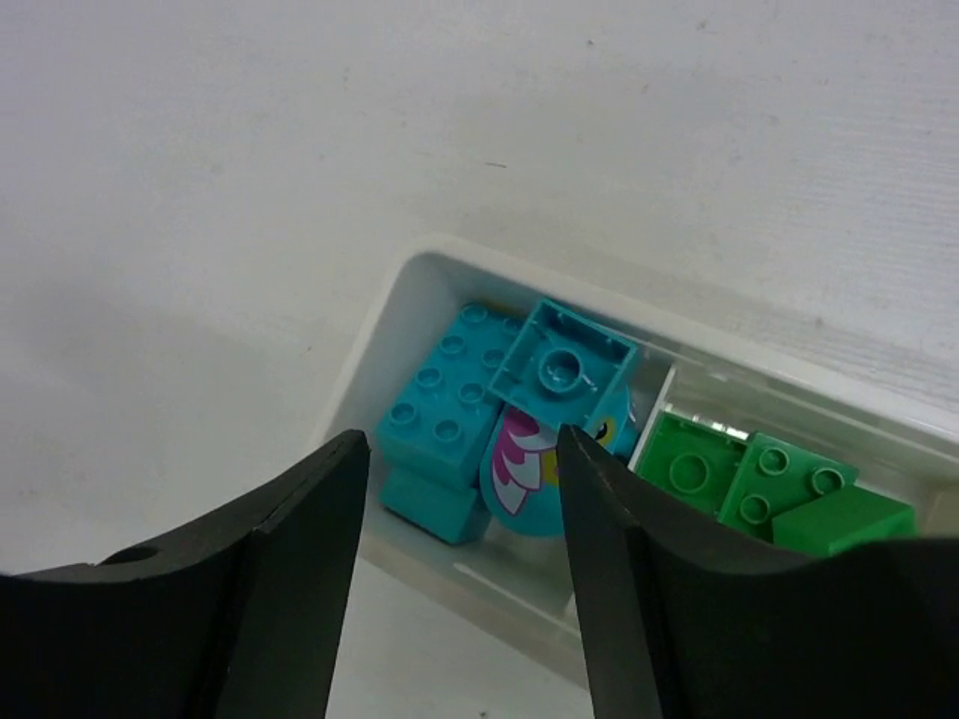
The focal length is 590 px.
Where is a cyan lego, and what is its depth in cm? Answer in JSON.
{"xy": [564, 367], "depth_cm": 17.0}
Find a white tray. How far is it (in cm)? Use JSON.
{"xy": [507, 583], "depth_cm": 18.4}
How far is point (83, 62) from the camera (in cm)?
35.0
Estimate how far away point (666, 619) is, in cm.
6.1
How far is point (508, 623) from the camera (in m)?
0.159
